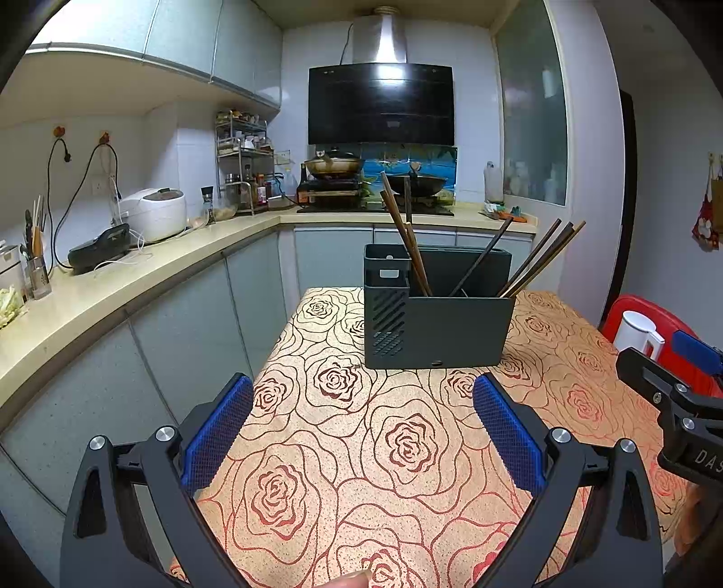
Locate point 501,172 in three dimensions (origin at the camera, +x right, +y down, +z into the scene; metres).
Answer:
(0.843, -0.771, 1.395)

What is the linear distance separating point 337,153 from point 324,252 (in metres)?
0.54

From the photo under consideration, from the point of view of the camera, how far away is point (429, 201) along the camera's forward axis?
54.48 inches

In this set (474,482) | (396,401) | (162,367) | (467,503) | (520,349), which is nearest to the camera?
(467,503)

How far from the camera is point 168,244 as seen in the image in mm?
783

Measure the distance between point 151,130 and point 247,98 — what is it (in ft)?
1.75

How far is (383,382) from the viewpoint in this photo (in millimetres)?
366

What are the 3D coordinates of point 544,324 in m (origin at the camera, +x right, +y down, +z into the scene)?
(0.383, 0.049, 0.490)

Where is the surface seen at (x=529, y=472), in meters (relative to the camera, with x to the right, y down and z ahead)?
(0.049, 0.050, 0.059)

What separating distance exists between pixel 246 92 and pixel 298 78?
1.683 ft

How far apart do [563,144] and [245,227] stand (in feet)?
4.19

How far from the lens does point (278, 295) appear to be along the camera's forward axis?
51.56 inches

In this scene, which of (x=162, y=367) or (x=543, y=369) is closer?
(x=543, y=369)

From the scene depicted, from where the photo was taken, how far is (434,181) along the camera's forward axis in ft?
4.05

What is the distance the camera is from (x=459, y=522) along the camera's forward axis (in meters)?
0.18

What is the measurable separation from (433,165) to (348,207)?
0.65 meters

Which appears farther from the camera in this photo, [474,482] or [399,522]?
[474,482]

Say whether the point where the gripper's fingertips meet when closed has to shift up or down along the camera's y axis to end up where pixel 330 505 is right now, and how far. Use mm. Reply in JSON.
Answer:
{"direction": "down", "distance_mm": 152}

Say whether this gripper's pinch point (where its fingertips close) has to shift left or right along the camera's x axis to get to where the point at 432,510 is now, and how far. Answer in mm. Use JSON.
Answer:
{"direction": "right", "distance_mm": 65}

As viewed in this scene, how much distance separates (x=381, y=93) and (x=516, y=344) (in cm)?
150.6

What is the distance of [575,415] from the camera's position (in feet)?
0.87

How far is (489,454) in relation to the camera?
0.24 metres

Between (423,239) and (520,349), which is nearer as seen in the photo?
(520,349)

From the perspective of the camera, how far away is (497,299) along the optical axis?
1.106 feet

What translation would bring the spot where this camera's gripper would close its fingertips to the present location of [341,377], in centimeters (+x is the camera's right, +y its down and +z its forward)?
(-2.7, 7.2, 24.7)

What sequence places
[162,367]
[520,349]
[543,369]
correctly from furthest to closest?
[162,367] > [520,349] > [543,369]

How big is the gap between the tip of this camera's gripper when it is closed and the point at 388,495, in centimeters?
17.0
